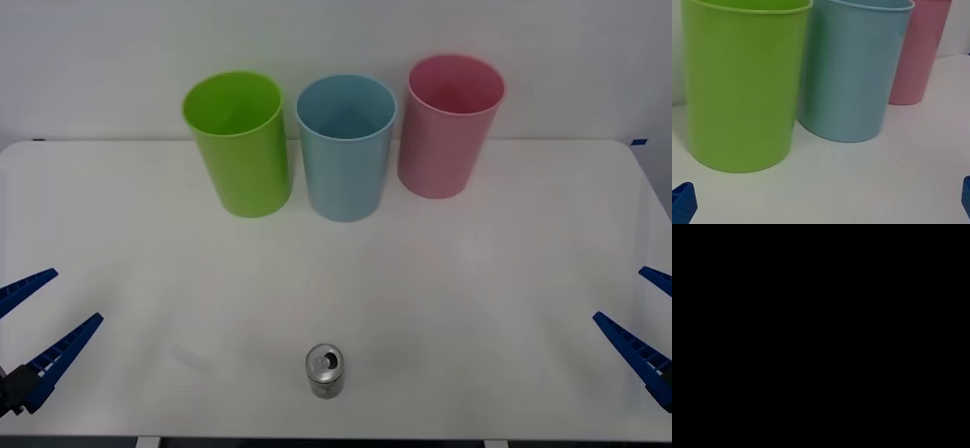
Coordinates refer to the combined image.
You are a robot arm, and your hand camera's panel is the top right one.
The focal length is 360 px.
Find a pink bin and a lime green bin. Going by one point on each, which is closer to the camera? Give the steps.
Pink bin: pixel (915, 41), depth ≈ 62.4 cm
Lime green bin: pixel (741, 78), depth ≈ 40.1 cm
Compare the depths: 40.1 < 62.4
Closer: lime green bin
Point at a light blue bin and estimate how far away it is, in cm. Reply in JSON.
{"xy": [854, 63], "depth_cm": 49.7}
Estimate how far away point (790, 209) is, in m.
0.415
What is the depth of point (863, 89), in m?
0.518
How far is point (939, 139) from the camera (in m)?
0.595
